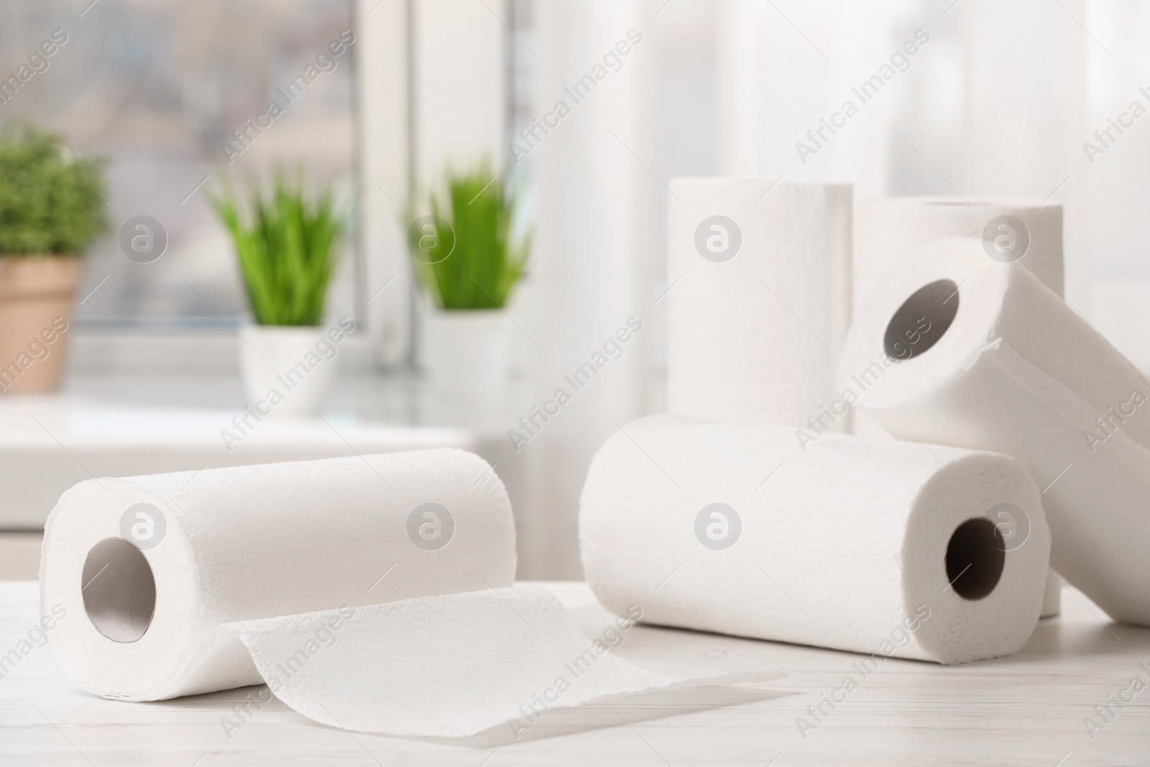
(1) Determine whether the white flower pot at (285, 368) is narrower than 0.2 ft. Yes or no?
Solution: no
(2) Say the depth of the roll of paper towels at (316, 594). Answer in feet. Reply in plain English.
Solution: The camera is separated from the roll of paper towels at (316, 594) by 3.4 ft.
(3) Can you estimate how long the roll of paper towels at (316, 594) is? Answer in feet. Reply in plain English.
Solution: The real-world length of the roll of paper towels at (316, 594) comes to approximately 1.1 ft.
